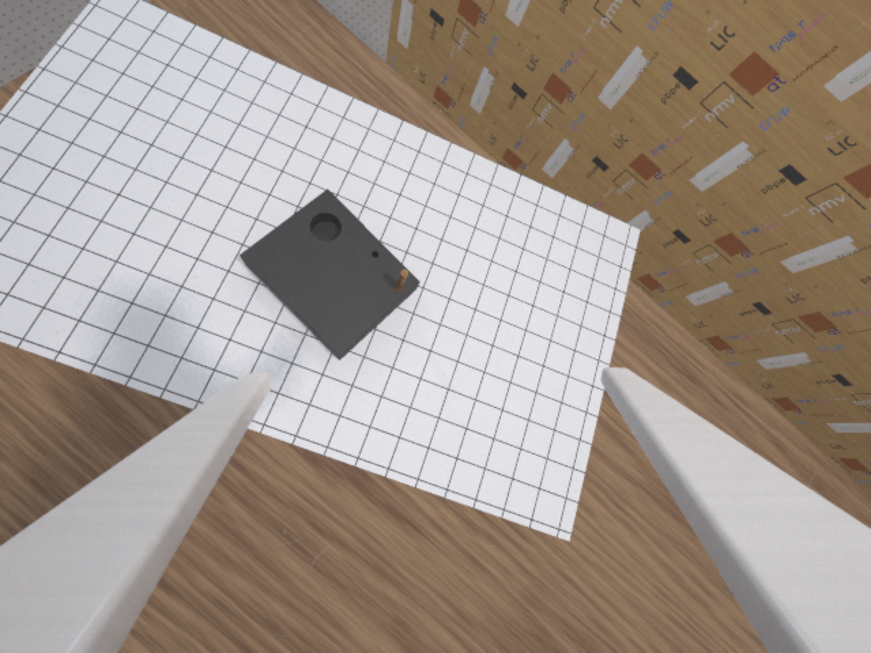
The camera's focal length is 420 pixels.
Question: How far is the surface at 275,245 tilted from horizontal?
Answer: 0 deg

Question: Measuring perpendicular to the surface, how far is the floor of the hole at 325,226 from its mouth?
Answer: 2 cm

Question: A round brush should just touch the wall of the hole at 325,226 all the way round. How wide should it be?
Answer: 3 cm

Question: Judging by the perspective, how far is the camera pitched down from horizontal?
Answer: 72 deg

